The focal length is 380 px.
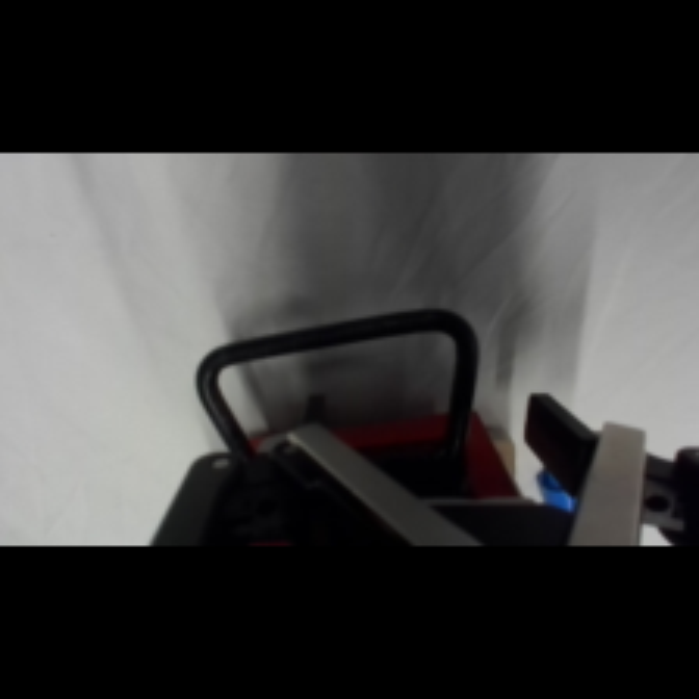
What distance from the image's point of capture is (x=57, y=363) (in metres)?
0.183

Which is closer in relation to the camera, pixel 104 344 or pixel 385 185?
pixel 385 185

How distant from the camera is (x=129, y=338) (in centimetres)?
17.8

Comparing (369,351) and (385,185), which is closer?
(385,185)

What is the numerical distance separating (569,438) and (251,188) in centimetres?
14.7

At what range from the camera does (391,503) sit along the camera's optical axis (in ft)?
0.263

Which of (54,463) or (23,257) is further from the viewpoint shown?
(54,463)

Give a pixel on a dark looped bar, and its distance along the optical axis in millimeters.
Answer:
(341, 332), 145 millimeters

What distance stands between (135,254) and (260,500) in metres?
0.125

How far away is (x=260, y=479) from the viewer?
0.103 metres

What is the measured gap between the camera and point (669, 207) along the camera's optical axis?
15.3 centimetres

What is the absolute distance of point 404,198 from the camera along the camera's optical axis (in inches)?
6.04

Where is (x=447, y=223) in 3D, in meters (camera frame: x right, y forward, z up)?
(0.040, 0.157, 0.055)

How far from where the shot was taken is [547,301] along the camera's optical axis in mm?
168

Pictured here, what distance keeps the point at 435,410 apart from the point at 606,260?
0.100 m

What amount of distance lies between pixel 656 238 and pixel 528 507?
141mm

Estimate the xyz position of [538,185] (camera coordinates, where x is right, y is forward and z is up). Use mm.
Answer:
(75, 151, 68)

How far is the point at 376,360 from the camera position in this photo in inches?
7.08
